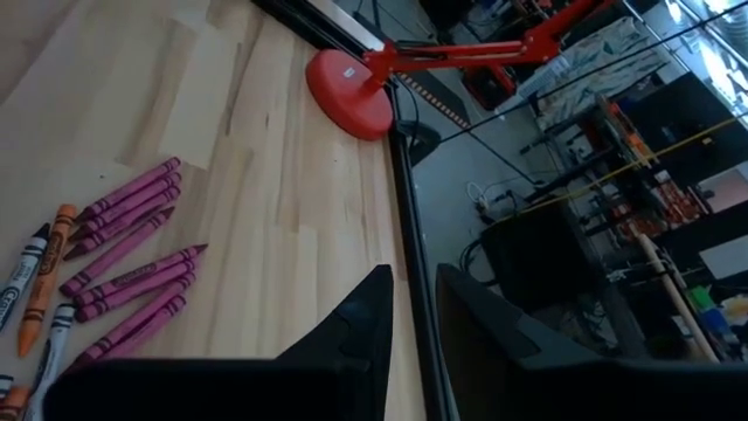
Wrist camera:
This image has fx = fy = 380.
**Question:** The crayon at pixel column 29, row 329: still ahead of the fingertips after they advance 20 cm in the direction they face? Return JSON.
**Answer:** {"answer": false}

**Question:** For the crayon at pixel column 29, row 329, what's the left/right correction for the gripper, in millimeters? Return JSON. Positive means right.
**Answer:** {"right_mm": -197}

